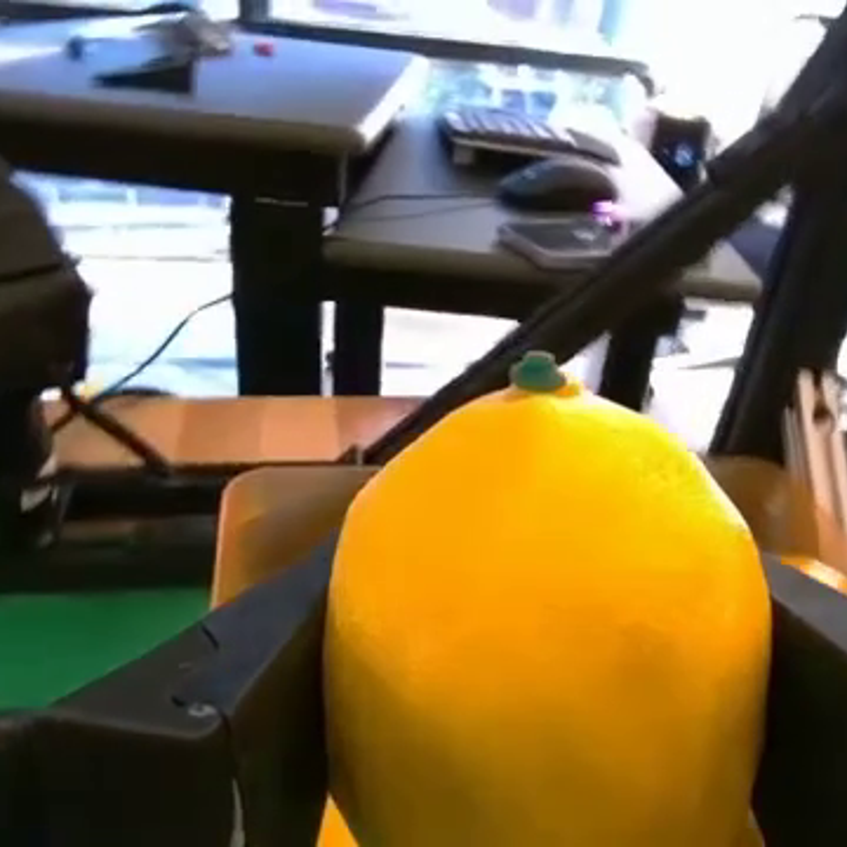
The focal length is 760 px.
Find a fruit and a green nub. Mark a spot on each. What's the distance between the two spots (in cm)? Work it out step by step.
Fruit: pixel (547, 619), depth ≈ 7.1 cm
Green nub: pixel (537, 375), depth ≈ 8.8 cm
Difference in the image plane ≈ 2.4 cm
Depth difference = 8.8 − 7.1 = 1.7 cm
Distance = √(difference in the image plane² + depth difference²) = √(2.4² + 1.7²) = 2.9 cm
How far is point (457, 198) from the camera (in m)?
0.696
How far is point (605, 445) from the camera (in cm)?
8.0
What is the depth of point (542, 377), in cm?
8.8
